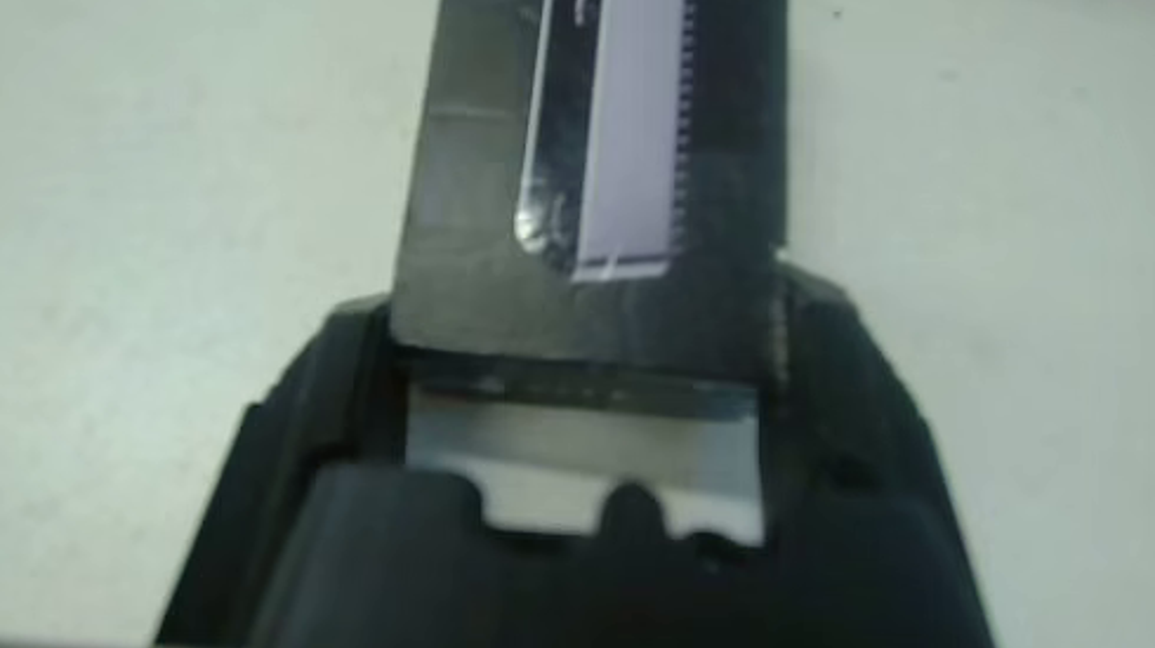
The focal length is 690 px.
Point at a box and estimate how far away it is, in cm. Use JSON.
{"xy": [595, 227], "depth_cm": 9.6}
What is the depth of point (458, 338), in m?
0.09
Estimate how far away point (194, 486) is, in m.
0.10
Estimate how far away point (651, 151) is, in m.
0.10
